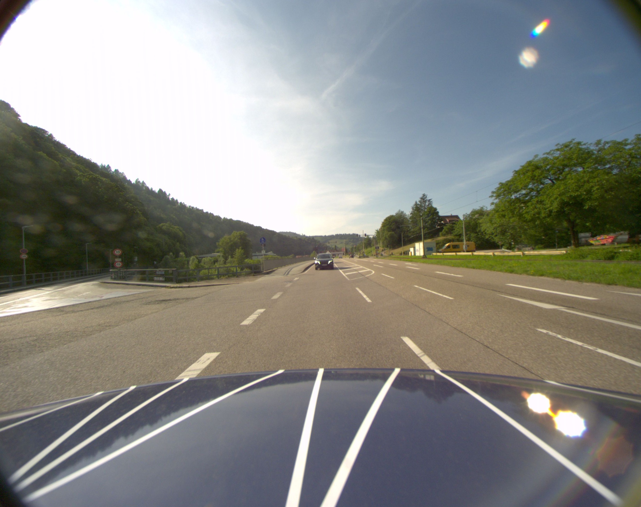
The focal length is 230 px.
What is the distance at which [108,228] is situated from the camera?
2840 inches

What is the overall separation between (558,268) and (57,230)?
272 ft

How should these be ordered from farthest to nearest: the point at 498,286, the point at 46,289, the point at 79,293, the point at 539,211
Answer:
the point at 539,211 → the point at 46,289 → the point at 79,293 → the point at 498,286

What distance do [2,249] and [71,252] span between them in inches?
398

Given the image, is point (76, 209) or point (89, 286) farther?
point (76, 209)

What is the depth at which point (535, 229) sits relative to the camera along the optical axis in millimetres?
48066

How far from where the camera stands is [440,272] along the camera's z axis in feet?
43.2

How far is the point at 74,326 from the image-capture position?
639 centimetres

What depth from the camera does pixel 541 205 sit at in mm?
25748

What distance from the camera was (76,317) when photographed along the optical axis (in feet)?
24.4

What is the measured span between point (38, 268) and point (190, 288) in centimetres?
6010

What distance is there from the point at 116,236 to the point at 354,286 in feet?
304

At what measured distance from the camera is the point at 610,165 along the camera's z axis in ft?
73.7

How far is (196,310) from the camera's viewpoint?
7.58 metres

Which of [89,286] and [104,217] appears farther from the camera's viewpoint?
[104,217]

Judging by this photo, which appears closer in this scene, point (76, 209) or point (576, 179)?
point (576, 179)

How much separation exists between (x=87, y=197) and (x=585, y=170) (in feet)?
329

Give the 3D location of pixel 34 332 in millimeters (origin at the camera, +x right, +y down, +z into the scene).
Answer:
(-7565, 2021, 5938)

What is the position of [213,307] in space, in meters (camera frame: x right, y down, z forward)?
(-3.78, 1.80, 7.82)

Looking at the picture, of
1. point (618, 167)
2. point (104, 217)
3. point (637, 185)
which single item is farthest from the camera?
point (104, 217)

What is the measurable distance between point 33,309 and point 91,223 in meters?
77.8

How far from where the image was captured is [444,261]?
1923 centimetres

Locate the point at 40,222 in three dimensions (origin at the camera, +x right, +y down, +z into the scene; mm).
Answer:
(-65957, -7920, 52818)
